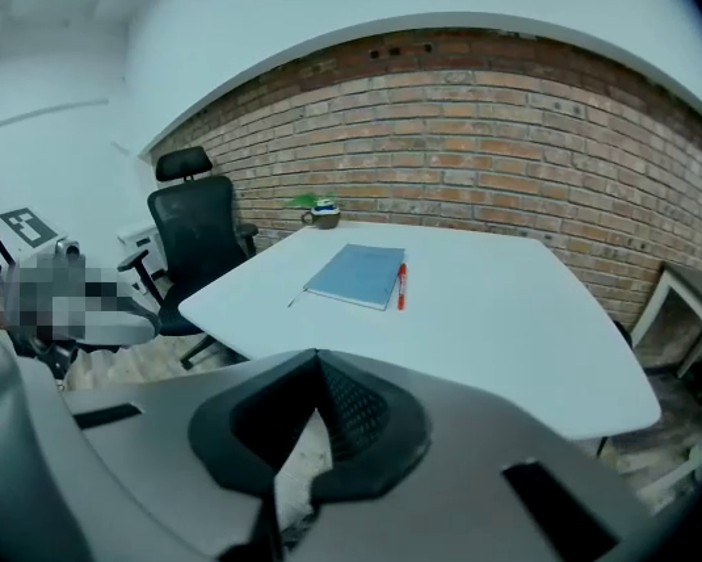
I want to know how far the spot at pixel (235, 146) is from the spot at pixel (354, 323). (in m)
Around 1.173 meters
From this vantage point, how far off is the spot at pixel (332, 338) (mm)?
Around 270 millimeters
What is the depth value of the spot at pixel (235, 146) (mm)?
Around 840 millimeters
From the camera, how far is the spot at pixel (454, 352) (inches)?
Around 9.6 inches
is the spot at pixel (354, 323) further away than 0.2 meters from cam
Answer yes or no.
Yes
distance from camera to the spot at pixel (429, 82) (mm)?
Around 469 millimeters
